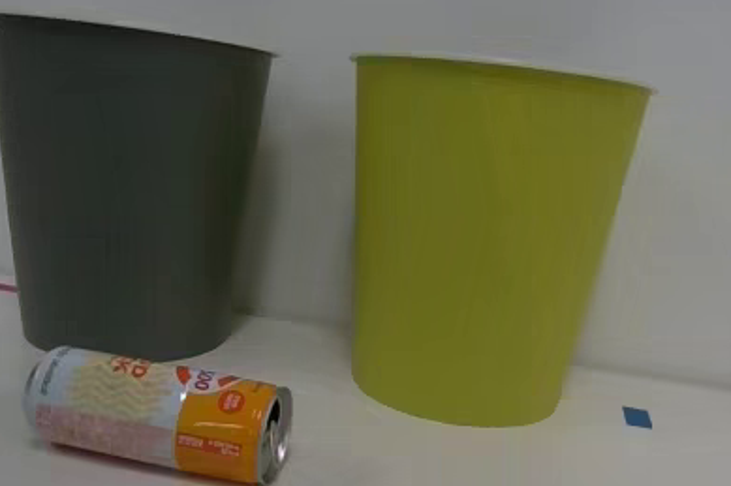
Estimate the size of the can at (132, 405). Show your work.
Real size ≈ 14.2 cm
Opposite edges: (26, 382), (288, 440)
Apparent size = √((288 - 26)² + (440 - 382)²) = 268 px
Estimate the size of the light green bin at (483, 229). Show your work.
Real size ≈ 22.9 cm
Opposite edges: (472, 423), (503, 62)
Apparent size = √((503 - 472)² + (423 - 62)²) = 362 px
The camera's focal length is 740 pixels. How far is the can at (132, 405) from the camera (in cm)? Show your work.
Distance from the camera = focal length · real size / apparent size = 740 · 14.2 / 268 = 39.2 cm
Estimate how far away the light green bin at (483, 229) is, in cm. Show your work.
Distance from the camera = focal length · real size / apparent size = 740 · 22.9 / 362 = 46.8 cm
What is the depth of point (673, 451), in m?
0.50
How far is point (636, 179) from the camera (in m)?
0.60
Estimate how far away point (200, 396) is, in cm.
37.3
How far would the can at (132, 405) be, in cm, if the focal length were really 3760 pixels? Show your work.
Distance from the camera = focal length · real size / apparent size = 3760 · 14.2 / 268 = 199.2 cm
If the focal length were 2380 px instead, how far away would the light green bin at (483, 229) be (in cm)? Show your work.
Distance from the camera = focal length · real size / apparent size = 2380 · 22.9 / 362 = 150.6 cm
